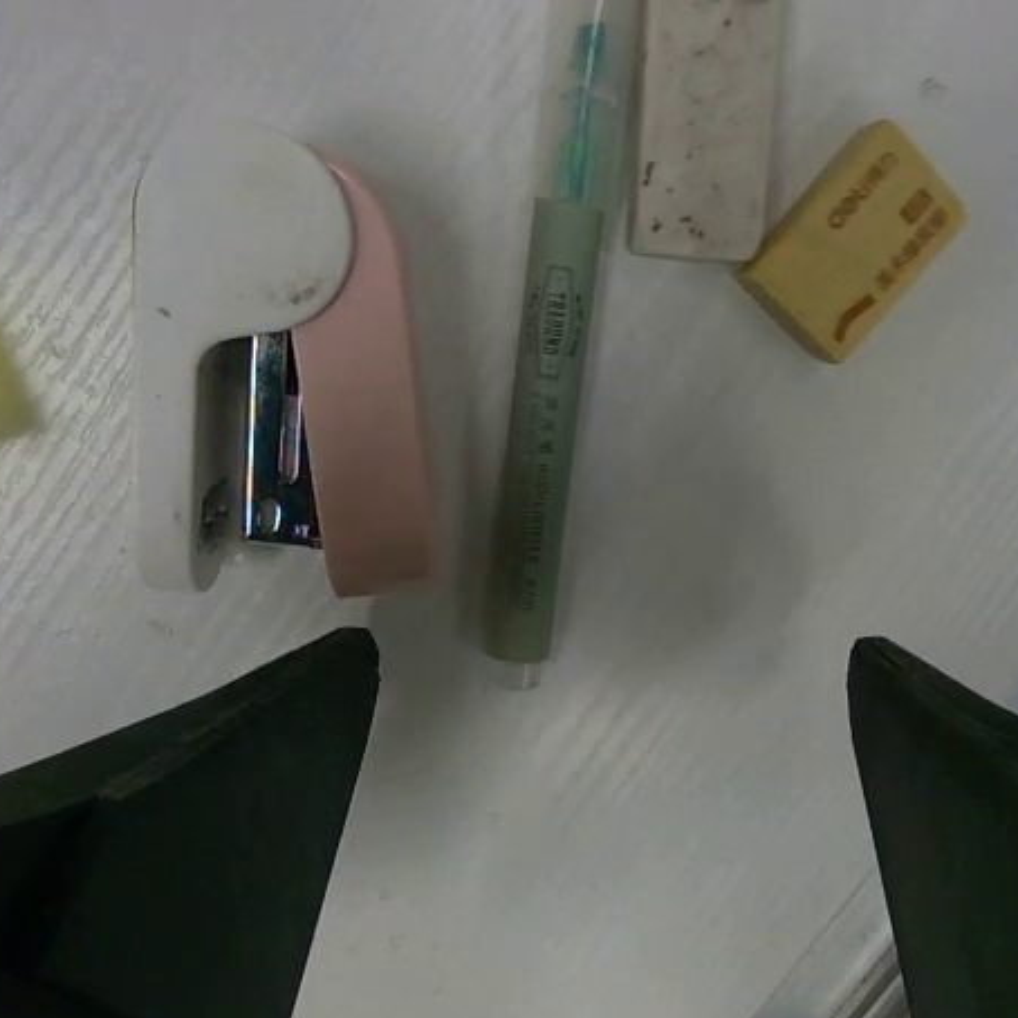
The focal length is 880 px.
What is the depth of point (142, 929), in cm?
8.1
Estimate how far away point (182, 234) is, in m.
0.11
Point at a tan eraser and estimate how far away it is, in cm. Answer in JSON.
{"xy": [880, 214], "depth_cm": 13.8}
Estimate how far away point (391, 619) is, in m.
0.15
